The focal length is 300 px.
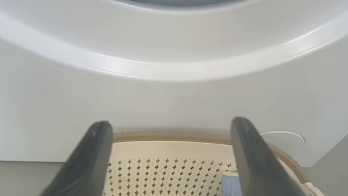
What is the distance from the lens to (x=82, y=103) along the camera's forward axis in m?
0.344

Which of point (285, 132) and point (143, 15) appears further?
point (285, 132)

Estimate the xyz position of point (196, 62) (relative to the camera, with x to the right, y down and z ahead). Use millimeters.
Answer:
(24, -38, 320)

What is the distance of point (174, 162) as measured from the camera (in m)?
0.416

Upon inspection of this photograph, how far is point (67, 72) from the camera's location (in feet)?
0.986

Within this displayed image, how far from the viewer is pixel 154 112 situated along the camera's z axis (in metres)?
0.364

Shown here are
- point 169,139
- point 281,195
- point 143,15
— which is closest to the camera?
point 281,195

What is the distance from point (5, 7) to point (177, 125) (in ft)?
0.755

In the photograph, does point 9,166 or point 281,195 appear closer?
point 281,195

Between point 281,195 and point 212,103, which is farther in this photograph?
point 212,103

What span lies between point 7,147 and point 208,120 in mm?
274

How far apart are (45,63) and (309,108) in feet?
1.019

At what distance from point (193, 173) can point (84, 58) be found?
229 mm

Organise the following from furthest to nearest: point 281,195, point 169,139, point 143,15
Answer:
point 169,139 → point 143,15 → point 281,195

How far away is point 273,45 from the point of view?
304mm

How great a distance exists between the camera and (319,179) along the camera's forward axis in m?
0.508

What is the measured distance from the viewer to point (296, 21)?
0.932ft

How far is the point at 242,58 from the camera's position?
315mm

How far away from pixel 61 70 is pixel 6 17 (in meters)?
0.068

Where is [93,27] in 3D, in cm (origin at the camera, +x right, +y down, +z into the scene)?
(-7.6, -6.6, 28.0)

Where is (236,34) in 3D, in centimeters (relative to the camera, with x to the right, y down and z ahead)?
(6.2, -6.3, 29.6)

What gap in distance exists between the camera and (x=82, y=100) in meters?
0.339

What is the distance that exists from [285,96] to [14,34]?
0.294 m
